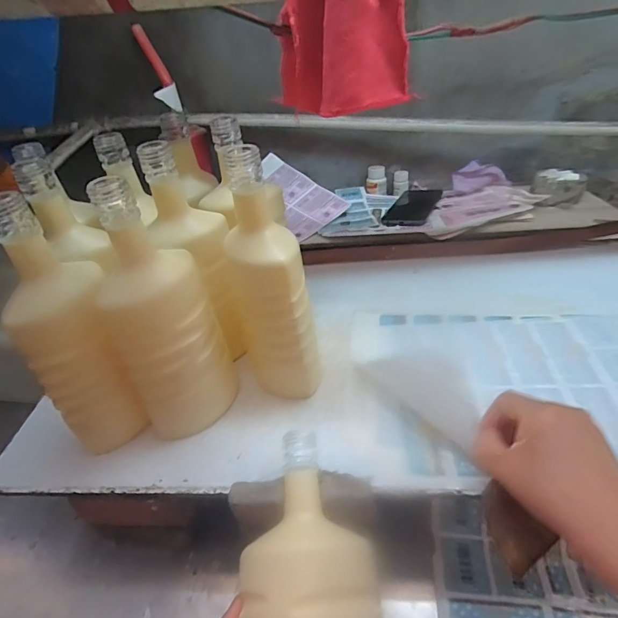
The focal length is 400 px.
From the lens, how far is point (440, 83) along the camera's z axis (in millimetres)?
729

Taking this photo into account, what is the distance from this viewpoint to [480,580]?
39.4 centimetres

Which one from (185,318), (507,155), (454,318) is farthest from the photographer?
(507,155)

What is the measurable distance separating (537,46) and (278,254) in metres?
0.654

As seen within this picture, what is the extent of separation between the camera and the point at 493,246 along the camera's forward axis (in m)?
0.621

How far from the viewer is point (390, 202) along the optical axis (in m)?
0.769

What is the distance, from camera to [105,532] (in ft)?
1.491

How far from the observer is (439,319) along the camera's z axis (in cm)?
51.4

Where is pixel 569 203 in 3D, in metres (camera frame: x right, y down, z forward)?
(0.449, -0.182, 0.697)

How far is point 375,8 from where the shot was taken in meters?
0.365

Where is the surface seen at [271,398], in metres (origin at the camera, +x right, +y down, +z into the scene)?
(-0.041, 0.099, 0.449)

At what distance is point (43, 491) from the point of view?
389 mm

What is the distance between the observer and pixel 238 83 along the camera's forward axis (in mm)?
739

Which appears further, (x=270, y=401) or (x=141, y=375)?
(x=270, y=401)

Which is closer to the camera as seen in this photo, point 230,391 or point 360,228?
point 230,391

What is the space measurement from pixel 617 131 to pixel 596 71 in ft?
0.392

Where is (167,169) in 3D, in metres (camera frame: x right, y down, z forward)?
(-0.135, -0.134, 0.388)

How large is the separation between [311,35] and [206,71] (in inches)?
16.16

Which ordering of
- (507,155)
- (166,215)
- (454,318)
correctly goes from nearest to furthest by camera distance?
(166,215)
(454,318)
(507,155)

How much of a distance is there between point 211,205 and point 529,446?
1.320ft

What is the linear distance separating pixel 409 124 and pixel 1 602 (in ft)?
2.803

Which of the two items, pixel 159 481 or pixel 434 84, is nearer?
pixel 159 481

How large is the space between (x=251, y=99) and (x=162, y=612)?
0.784m
